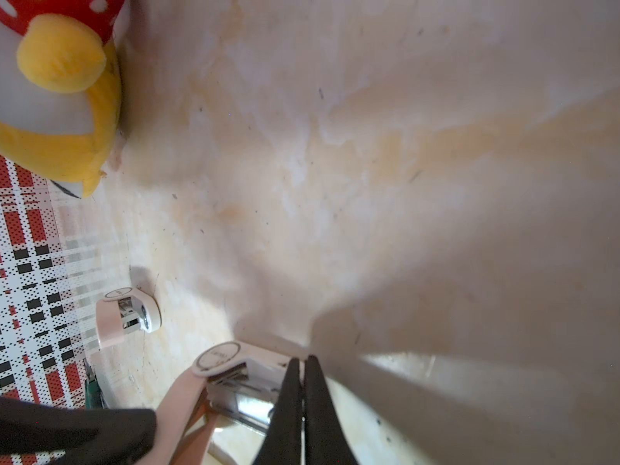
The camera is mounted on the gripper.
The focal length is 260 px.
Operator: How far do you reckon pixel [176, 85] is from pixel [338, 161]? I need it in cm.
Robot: 10.8 centimetres
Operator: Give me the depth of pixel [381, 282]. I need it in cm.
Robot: 7.9 centimetres
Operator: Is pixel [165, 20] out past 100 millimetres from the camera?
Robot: yes
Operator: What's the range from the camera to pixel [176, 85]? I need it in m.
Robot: 0.132 metres
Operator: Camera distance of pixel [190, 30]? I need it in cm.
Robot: 11.6 centimetres
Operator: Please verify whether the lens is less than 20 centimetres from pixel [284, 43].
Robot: yes
